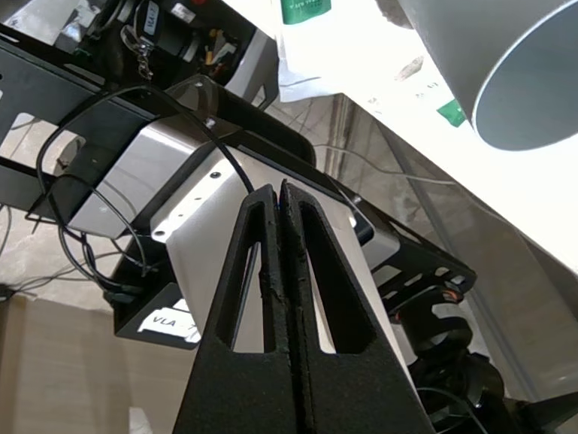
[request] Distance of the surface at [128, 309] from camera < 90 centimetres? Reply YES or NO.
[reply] YES
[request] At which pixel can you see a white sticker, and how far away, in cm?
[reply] [166, 324], 56.8 centimetres
